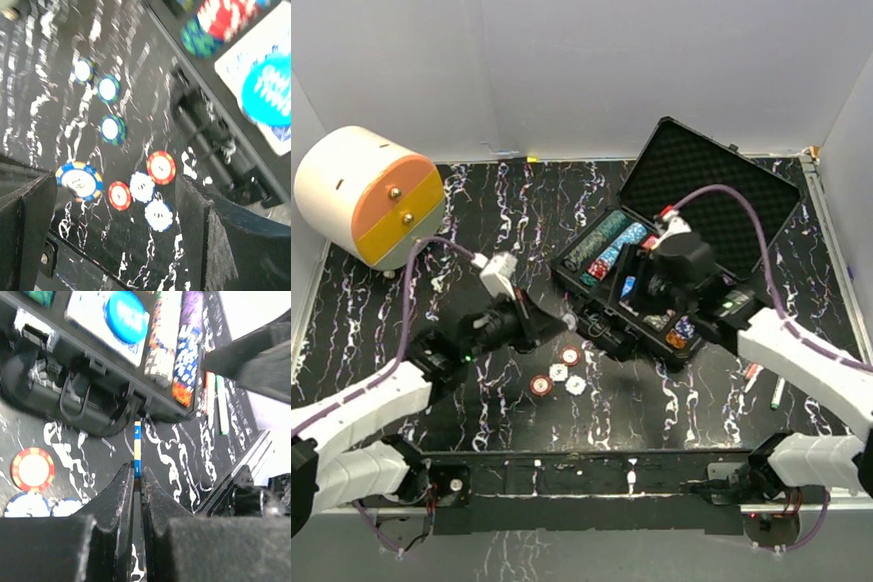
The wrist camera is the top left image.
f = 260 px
- required jaw opening for the blue-and-yellow disc at (x=80, y=180) (centimetres): 2.8
- object length the blue-and-yellow disc at (x=80, y=180) (centimetres): 4.0
- more remote of the red chip at (x=160, y=167) and the blue-and-yellow disc at (x=80, y=180): red chip
